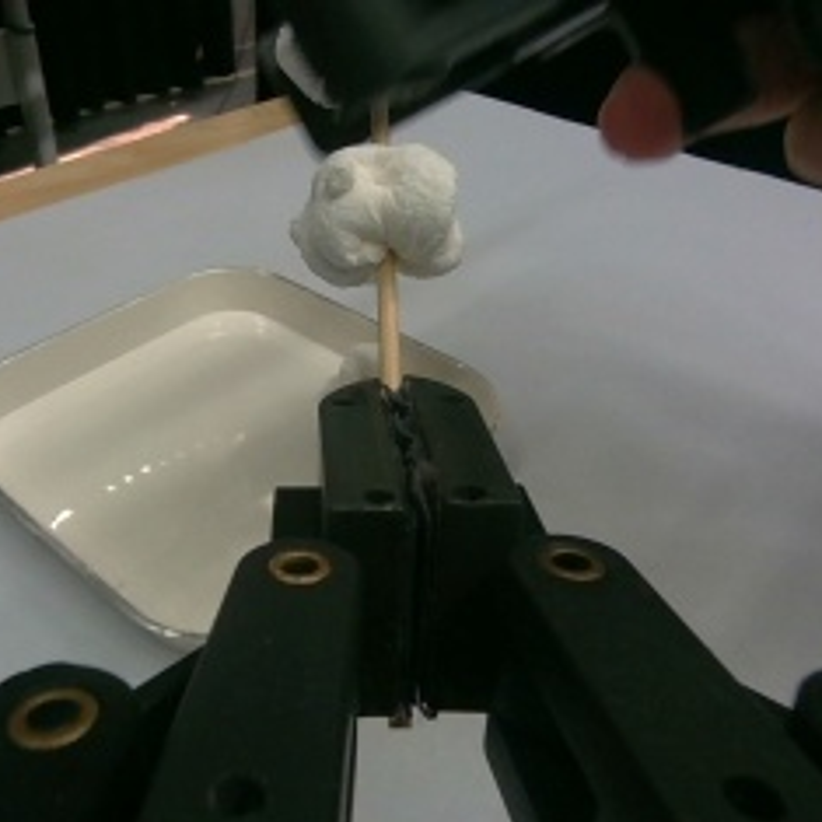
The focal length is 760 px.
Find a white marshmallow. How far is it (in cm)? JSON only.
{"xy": [383, 201], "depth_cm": 13.8}
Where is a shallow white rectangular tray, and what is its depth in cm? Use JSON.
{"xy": [134, 428], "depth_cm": 27.0}
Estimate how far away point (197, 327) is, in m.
0.319
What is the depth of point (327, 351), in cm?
30.8
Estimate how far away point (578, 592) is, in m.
0.068
